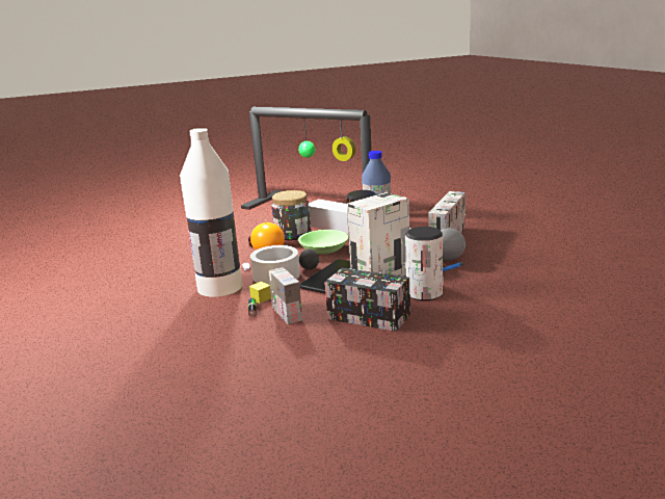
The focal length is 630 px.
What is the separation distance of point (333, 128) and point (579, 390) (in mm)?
2138

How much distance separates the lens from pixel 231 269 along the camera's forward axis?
47.64 inches

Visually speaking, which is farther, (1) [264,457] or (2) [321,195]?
(2) [321,195]

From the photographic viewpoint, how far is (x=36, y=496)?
728 mm

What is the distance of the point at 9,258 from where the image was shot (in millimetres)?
1492

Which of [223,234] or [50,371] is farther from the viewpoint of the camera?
[223,234]

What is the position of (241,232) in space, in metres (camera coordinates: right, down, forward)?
(-0.224, -0.042, 1.564)

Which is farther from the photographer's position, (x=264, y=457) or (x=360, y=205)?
(x=360, y=205)

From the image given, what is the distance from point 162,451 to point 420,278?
535 millimetres

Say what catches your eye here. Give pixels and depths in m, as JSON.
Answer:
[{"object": "jar", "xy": [291, 213], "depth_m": 1.457}, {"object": "box", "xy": [378, 234], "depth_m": 1.180}, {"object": "ball", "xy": [452, 244], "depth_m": 1.271}]

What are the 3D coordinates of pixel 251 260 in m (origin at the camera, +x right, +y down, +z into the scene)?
(-0.160, 0.022, 1.256)

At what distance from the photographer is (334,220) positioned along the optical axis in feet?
4.976

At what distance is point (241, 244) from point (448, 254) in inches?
19.27

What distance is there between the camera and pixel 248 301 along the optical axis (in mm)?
1156

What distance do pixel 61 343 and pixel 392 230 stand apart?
0.617 metres

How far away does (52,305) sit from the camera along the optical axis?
1.226m

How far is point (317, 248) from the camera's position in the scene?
4.449 feet

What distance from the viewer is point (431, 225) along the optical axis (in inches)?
52.77
